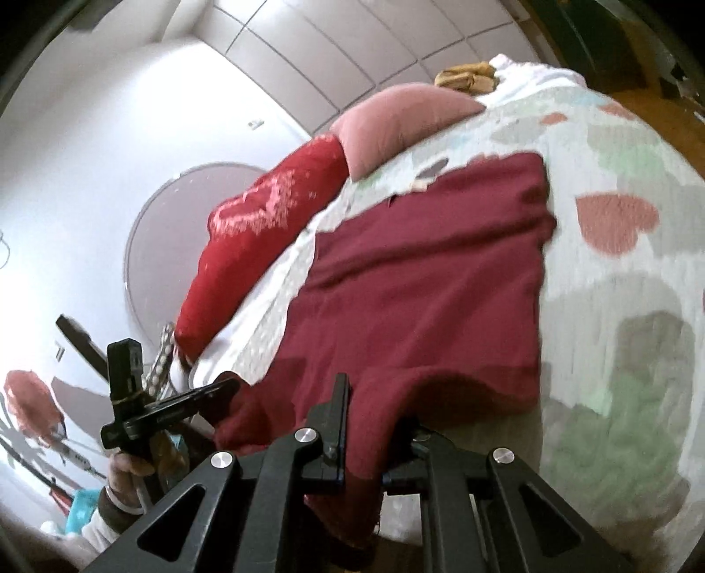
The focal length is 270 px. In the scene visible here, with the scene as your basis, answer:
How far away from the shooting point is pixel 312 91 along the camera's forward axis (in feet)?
5.799

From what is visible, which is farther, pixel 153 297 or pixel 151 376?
pixel 153 297

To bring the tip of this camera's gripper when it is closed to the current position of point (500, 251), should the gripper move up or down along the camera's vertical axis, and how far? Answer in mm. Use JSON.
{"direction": "up", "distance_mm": 90}

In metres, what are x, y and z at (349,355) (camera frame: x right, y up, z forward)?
(-0.005, -0.045, 0.276)

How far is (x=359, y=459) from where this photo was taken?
7.3 cm

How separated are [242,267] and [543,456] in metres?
0.719

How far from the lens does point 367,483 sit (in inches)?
2.69

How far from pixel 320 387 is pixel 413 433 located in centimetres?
20.4

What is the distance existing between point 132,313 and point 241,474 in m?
1.637

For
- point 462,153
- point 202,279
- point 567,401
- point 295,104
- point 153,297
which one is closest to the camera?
point 567,401

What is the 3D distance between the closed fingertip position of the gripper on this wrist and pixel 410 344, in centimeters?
10.5

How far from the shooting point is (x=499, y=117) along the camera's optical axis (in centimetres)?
41.1

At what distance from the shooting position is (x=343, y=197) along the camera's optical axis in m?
0.680

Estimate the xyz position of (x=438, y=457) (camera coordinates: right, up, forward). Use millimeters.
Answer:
(24, -42, 67)

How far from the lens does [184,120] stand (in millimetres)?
1365

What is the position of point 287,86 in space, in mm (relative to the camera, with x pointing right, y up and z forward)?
(-588, 1993, 1746)

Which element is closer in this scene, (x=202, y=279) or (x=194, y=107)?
(x=202, y=279)

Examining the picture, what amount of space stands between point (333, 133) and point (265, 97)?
185.7 cm

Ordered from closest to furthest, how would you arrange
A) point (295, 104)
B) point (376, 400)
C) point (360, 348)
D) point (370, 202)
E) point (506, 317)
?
point (376, 400) < point (506, 317) < point (360, 348) < point (370, 202) < point (295, 104)

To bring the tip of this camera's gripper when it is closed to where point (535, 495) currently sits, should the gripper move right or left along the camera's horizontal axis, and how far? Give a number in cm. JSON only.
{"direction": "right", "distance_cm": 4.6}

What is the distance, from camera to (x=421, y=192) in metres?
0.381

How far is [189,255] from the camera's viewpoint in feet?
4.632

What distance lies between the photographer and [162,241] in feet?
4.233

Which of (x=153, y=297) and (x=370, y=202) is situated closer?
(x=370, y=202)

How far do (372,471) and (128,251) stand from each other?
1728mm

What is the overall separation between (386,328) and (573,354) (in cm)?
17.2

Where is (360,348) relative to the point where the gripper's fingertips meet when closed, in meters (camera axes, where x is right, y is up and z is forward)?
(0.005, -0.001, 0.142)
